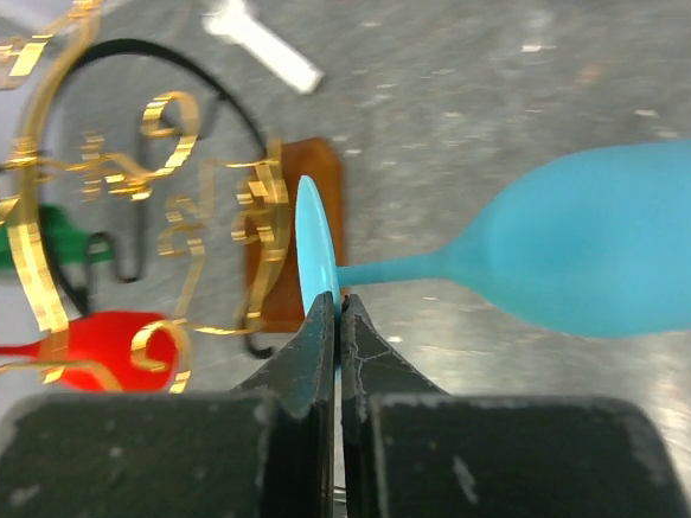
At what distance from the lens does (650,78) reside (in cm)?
36.3

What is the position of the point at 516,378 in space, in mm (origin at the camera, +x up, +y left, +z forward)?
(-103, -147, 397)

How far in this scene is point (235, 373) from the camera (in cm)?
55.8

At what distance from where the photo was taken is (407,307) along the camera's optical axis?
452mm

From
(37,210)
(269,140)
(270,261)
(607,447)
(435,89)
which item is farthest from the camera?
(269,140)

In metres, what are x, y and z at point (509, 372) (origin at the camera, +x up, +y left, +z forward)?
(-0.099, -0.142, 0.400)

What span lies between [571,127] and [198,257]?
454 mm

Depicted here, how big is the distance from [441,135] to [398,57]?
10.2cm

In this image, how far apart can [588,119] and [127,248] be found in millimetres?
615

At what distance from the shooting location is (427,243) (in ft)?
1.464

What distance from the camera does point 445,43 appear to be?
453 mm

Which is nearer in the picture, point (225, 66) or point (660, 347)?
point (660, 347)

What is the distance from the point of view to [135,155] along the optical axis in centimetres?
69.2

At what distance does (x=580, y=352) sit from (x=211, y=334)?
0.416 m

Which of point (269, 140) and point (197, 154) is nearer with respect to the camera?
point (269, 140)

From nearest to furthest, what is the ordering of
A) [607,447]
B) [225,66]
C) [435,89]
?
1. [607,447]
2. [435,89]
3. [225,66]

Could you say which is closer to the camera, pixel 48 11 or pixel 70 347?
pixel 70 347

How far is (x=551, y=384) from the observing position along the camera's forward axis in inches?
15.04

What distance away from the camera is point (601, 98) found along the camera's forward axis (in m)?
0.379

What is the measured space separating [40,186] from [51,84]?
0.070 m

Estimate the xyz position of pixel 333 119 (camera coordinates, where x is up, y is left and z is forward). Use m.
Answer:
(0.155, 0.013, 0.513)

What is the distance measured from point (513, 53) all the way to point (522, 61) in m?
0.011

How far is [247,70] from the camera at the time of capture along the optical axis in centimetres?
58.6
